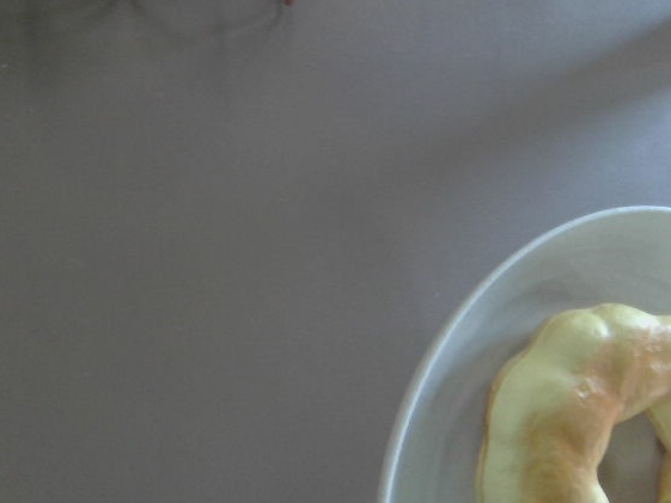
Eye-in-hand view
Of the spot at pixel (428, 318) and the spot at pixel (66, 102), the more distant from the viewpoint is the spot at pixel (428, 318).
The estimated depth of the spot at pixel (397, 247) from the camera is 11.9in.
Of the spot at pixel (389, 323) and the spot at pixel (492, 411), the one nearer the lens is the spot at pixel (492, 411).
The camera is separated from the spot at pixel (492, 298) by 7.7in.
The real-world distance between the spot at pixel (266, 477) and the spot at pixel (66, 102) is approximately 7.7in.
